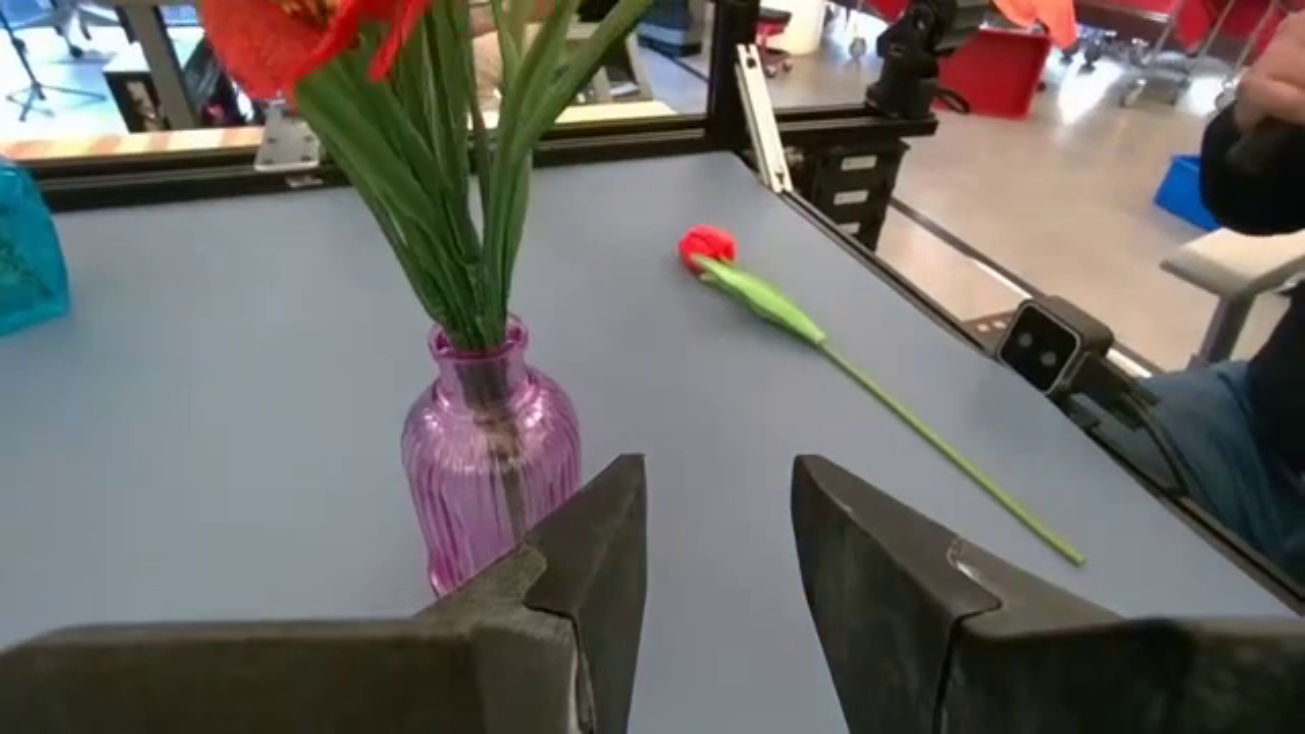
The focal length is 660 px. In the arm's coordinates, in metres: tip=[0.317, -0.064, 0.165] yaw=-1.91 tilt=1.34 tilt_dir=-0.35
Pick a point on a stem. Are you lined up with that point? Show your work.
Stem: pixel (849, 368)
Spot straight below the gripper: below the picture
Error right in the picture ≈ 0.116 m
Error up in the picture ≈ 0.268 m
Picture right, in the arm's axes = (cos(yaw), sin(yaw)) = (cos(-1.91), sin(-1.91)) = (-0.333, -0.943)
Picture up, in the arm's axes = (-sin(yaw), cos(yaw)) = (0.943, -0.333)
Move = error right × picture right + error up × picture up = 0.116 × (-0.333, -0.943) + 0.268 × (0.943, -0.333) = (0.214, -0.199) m
Goal = tip + move = (0.317, -0.064) + (0.214, -0.199) = (0.531, -0.263) m
Distance to move = √(0.214² + (-0.199)²) = 0.292 m
Lined up (within 0.02 m)? 0.292 ≥ 0.02, so no
